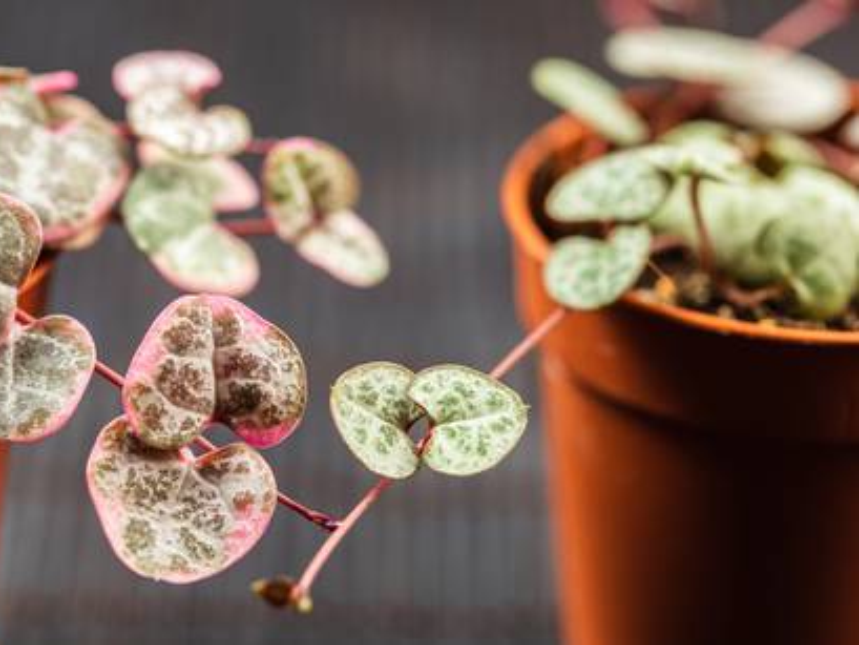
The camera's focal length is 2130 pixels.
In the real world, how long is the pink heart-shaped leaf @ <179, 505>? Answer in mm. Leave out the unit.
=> 16
